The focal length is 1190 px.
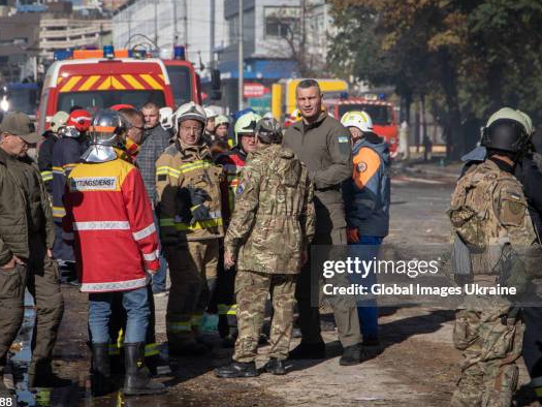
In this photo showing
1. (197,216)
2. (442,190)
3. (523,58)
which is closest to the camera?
(197,216)

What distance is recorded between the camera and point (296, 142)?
9051 mm

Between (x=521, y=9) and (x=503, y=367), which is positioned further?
(x=521, y=9)

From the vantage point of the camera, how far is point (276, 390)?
314 inches

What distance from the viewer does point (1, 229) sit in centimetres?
767

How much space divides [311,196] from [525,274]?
209cm

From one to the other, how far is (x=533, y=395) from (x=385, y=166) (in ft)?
8.42

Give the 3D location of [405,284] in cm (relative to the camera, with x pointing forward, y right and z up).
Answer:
(1046, 118, -71)

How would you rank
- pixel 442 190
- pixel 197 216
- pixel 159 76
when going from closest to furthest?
pixel 197 216 → pixel 159 76 → pixel 442 190

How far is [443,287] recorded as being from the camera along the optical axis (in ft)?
32.7

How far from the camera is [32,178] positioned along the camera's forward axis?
7885 mm

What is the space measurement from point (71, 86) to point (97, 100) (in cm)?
42

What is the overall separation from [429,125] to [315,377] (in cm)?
7196

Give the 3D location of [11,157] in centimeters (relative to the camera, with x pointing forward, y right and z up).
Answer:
(783, -171, 30)

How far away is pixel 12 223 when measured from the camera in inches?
302

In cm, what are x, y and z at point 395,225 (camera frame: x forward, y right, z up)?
(1994, 209, -37)

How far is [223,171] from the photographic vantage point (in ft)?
30.5

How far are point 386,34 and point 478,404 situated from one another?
148 ft

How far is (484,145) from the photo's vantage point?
274 inches

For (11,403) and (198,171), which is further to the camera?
(198,171)

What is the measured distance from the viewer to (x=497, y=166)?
22.7 ft

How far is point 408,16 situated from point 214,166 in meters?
32.7

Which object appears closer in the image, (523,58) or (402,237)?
(402,237)
